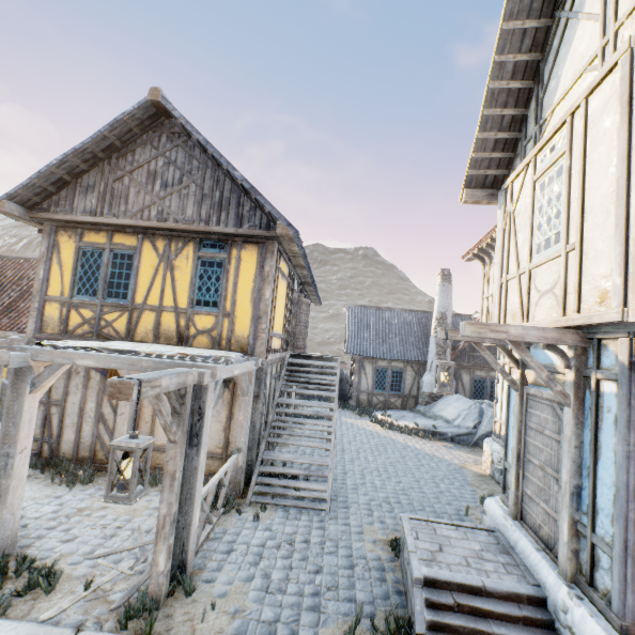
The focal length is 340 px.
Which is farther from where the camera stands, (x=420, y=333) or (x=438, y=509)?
(x=420, y=333)

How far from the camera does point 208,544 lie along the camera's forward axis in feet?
18.9

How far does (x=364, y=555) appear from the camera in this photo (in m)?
5.82

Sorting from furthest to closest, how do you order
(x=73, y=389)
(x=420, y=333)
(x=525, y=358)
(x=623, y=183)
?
(x=420, y=333) → (x=73, y=389) → (x=525, y=358) → (x=623, y=183)

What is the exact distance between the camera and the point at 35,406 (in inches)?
212

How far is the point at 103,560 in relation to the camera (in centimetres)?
507

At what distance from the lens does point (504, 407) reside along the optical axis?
1017cm

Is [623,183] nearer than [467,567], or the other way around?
[623,183]

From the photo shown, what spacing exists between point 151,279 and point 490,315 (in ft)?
31.4

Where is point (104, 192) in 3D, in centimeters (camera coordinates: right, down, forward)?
(-522, -305, 847)

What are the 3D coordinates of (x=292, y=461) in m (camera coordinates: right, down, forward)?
(-0.58, 3.39, 8.09)

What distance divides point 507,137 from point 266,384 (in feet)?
24.7

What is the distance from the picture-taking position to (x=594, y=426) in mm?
3859

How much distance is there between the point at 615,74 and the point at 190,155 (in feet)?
26.4

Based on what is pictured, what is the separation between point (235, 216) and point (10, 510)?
6617mm

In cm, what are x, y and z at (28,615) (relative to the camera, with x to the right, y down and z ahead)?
(-342, 352, 411)

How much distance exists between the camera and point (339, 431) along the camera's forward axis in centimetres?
1400

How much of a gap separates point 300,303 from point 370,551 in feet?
29.6

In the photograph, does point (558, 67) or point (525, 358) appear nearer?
point (525, 358)

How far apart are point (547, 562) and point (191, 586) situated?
4660 millimetres

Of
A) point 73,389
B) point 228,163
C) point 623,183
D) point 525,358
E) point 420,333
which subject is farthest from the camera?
point 420,333

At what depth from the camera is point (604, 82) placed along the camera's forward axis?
3929 mm

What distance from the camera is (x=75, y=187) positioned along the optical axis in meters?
8.49
